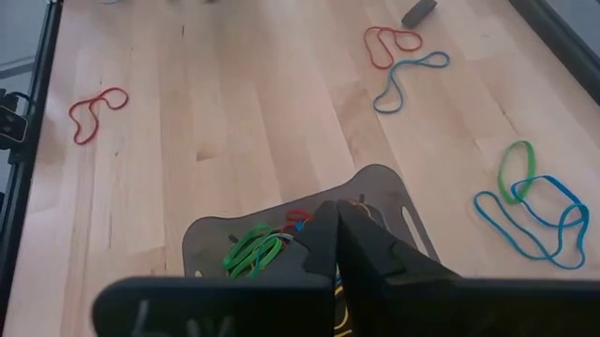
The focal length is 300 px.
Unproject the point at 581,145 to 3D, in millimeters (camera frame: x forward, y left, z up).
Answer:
(327, -308, 23)

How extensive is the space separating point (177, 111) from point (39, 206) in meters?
0.211

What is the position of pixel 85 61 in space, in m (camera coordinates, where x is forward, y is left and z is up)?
(0.494, 0.351, 0.174)

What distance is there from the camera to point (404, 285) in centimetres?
5.4

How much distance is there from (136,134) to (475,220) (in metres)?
0.430

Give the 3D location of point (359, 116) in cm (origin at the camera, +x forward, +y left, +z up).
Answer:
(38.0, -7.6, 6.3)

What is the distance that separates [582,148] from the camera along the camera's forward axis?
32.6 cm

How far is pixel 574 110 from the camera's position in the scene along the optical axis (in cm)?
34.5

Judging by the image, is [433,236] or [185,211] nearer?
[433,236]

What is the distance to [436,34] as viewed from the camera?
42.2cm

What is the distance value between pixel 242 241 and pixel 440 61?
340 millimetres

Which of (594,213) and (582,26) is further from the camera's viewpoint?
(582,26)

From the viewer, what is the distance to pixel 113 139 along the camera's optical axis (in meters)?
0.416

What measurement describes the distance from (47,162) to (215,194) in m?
0.257

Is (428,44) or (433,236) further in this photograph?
(428,44)

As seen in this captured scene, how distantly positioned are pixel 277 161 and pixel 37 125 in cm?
37.2

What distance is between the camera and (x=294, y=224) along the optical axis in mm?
299

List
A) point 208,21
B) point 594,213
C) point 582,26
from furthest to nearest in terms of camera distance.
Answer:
point 208,21
point 582,26
point 594,213

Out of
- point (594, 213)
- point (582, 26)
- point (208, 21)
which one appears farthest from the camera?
point (208, 21)

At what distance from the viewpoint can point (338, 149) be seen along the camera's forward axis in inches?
14.36

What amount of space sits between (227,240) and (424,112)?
0.898ft

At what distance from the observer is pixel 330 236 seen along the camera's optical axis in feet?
0.248

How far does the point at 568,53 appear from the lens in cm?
36.8
